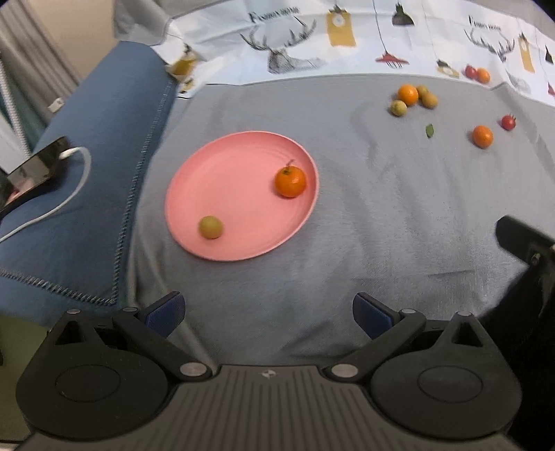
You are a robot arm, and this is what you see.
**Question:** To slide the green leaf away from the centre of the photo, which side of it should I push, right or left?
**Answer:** Left.

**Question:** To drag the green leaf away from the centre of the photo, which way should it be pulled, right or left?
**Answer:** Right.

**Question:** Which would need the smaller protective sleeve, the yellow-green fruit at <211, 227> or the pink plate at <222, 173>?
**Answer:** The yellow-green fruit.

